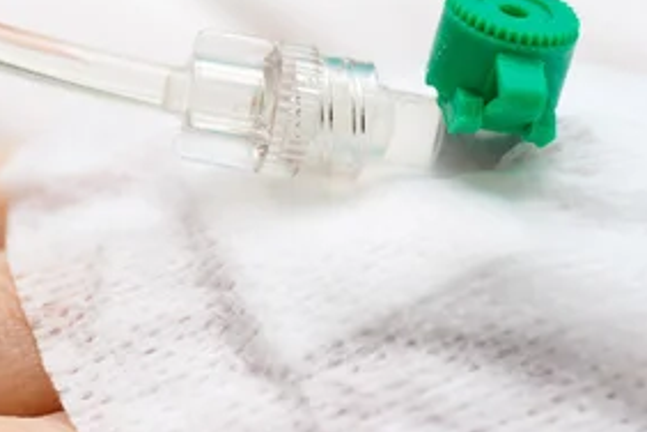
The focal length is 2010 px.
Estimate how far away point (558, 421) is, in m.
0.180
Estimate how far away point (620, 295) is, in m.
0.182
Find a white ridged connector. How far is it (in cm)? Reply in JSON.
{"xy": [301, 111], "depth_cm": 19.5}
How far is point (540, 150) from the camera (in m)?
0.196
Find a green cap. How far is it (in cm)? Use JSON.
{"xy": [503, 58], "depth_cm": 18.4}
